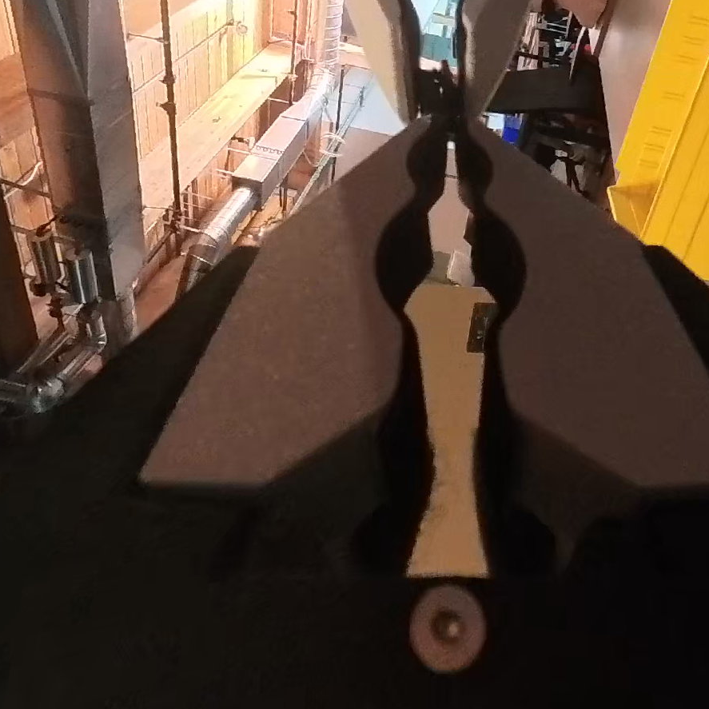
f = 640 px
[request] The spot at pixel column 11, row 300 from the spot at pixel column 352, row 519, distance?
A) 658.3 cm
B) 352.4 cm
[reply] B) 352.4 cm
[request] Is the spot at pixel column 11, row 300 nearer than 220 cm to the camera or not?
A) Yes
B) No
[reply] B) No
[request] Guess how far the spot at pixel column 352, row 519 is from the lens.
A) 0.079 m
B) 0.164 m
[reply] A) 0.079 m
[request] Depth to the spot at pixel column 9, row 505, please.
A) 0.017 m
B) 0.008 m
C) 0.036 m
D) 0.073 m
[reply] D) 0.073 m
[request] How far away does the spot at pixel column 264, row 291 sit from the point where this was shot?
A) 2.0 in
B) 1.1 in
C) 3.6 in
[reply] C) 3.6 in
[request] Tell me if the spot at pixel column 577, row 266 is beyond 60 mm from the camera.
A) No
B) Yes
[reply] B) Yes
